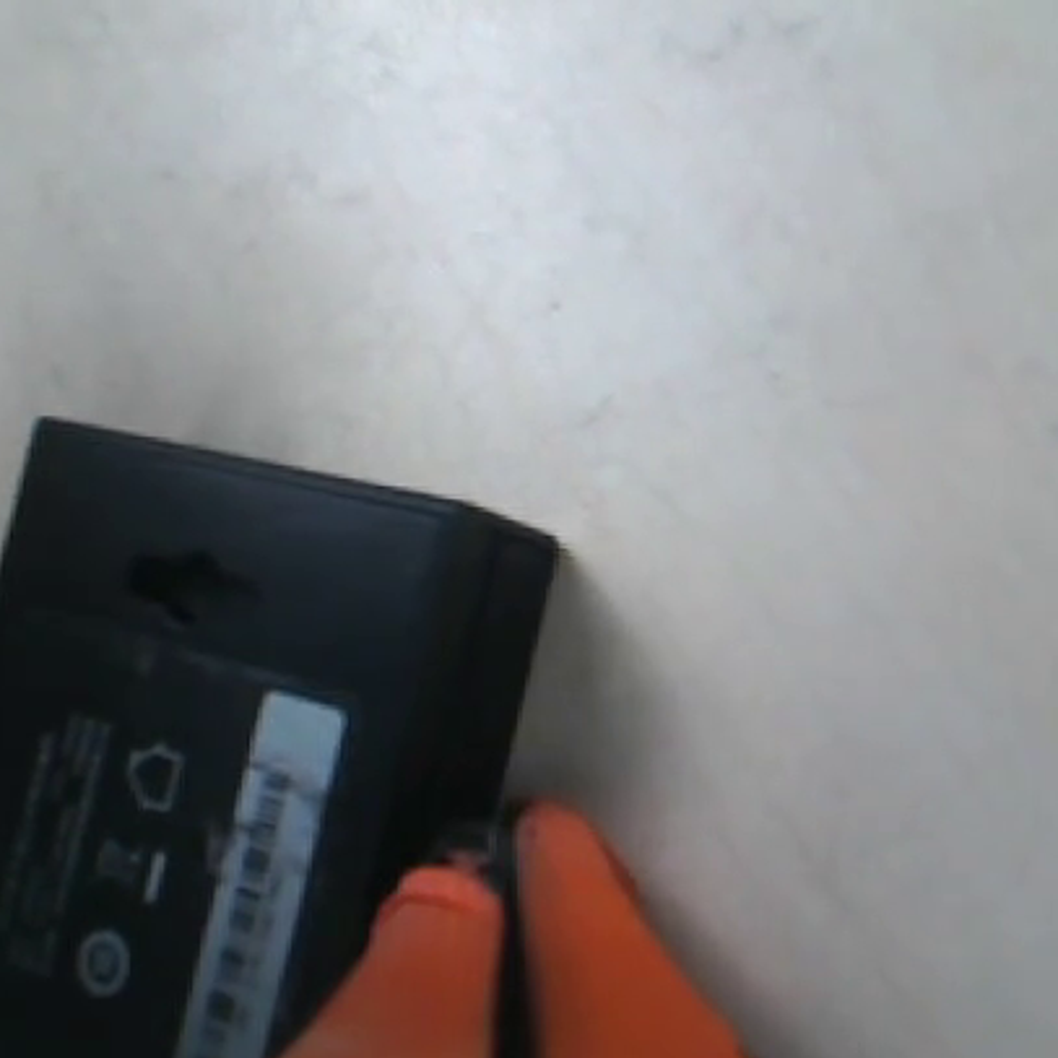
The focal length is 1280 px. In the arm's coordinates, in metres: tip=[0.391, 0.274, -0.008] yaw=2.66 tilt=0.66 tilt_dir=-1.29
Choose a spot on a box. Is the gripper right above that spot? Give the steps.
Box: pixel (214, 781)
Going straight down, the gripper lands at: (546, 900)
Offset right in the picture ≈ -0.019 m
Offset up in the picture ≈ 0.013 m
Picture right, in the arm's axes = (cos(yaw), sin(yaw)) = (cos(2.66), sin(2.66)) = (-0.886, 0.463)
Picture up, in the arm's axes = (-sin(yaw), cos(yaw)) = (-0.463, -0.886)
Move = offset right * picture right + offset up * picture up = -0.019 * (-0.886, 0.463) + 0.013 * (-0.463, -0.886) = (0.011, -0.020) m
Goal = tip + move = (0.391, 0.274) + (0.011, -0.020) = (0.402, 0.254) m
Length of the move = sqrt(0.011^2 + (-0.020)^2) = 0.023 m
Lined up (within 0.02 m)? 0.023 >= 0.02, so no
